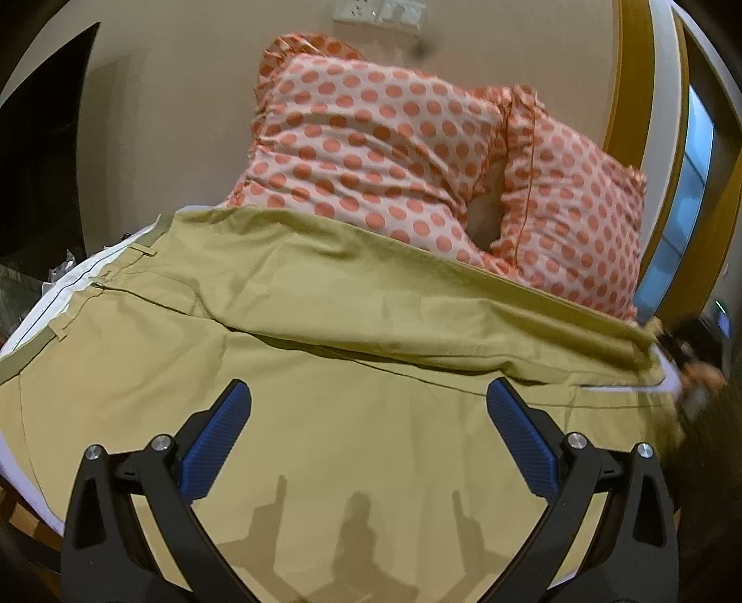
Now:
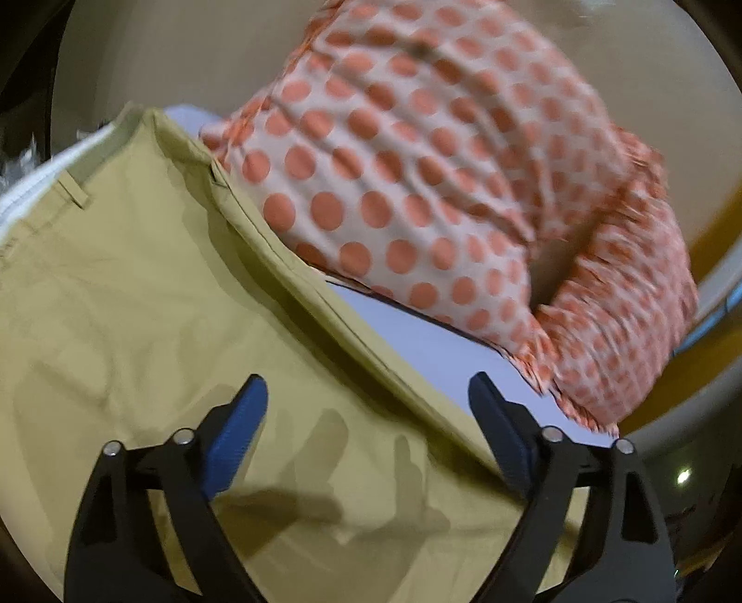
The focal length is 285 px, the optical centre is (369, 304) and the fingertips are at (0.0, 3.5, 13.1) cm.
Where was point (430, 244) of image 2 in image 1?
[364, 219]
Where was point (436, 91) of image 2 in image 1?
[336, 135]
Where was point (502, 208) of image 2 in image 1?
[408, 183]
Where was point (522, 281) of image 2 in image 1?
[450, 225]
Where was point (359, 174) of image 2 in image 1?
[308, 197]
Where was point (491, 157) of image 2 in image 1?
[385, 158]
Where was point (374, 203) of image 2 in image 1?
[321, 208]
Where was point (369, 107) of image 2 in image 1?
[302, 161]
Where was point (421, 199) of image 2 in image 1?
[350, 197]
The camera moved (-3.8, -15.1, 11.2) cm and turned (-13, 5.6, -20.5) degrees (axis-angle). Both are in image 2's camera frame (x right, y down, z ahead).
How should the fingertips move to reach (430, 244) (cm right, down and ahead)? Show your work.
In image 1: (364, 219)
Lens distortion: small
Corrected for the turn = (364, 219) rotated by (13, -5.6, 20.5) degrees = (380, 142)
Parallax in y = 142 − 244 = -102 px
Pixels from centre = 142 − 304 = -162 px
Depth = (focal length × move down − pixels from centre × move ahead) ÷ parallax = (285 × (-15.1) − (-162) × 11.2) ÷ (-102) = (-4303.5 − (-1814.4)) ÷ (-102) = -2489.1 ÷ (-102) = 24.4 cm
Right of the camera ≈ 5.3 cm
Down from the camera ≈ -5.3 cm
From the fingertips = (right, down, depth) − fingertips = (5.3, -5.3, 24.4) − (0.0, 3.5, 13.1) = (5.3, -8.8, 11.3) cm
Between the fingers? no
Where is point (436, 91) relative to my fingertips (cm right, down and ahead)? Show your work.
In image 1: (336, 135)
Lens distortion: too large to triangulate
Depth by eye ≈ 20.3 cm
Right of the camera ≈ 6.2 cm
Down from the camera ≈ -19.6 cm
From the fingertips = (right, down, depth) − fingertips = (6.2, -19.6, 20.3) − (0.0, 3.5, 13.1) = (6.2, -23.1, 7.2) cm
Between the fingers? no
